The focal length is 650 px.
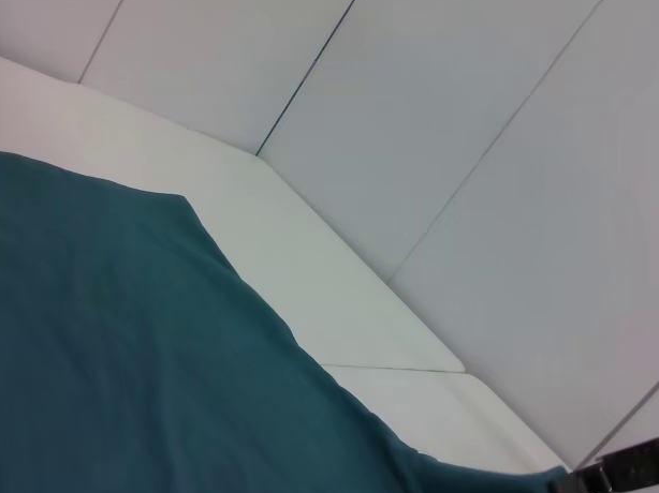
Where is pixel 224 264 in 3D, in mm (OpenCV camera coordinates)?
(-113, 19, 705)

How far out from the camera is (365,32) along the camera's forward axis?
45.08 inches

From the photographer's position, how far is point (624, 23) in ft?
2.94

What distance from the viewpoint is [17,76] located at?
80.9cm

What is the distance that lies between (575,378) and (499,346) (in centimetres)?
10.8

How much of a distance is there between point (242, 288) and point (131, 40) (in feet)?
1.57

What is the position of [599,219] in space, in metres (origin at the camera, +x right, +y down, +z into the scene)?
(0.353, -0.036, 0.870)

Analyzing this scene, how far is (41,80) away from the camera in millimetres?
850

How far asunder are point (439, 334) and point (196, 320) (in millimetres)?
501

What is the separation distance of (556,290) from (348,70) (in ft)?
1.74

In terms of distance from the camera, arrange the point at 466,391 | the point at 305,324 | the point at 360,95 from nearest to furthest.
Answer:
the point at 305,324, the point at 466,391, the point at 360,95

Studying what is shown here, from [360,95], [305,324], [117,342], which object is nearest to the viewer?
[117,342]

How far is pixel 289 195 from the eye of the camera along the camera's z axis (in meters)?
1.13

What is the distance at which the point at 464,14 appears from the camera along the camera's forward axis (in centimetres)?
103.9

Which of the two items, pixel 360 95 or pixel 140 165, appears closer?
pixel 140 165

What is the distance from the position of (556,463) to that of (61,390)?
0.64m

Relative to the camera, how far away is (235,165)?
1.09 meters

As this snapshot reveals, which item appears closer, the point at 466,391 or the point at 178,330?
the point at 178,330

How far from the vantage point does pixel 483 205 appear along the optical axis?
96.8cm

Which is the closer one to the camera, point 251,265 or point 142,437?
point 142,437

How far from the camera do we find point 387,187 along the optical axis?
42.19 inches

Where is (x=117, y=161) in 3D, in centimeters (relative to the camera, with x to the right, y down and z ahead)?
(-25.3, -10.2, 78.0)

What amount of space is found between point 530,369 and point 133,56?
0.72 meters
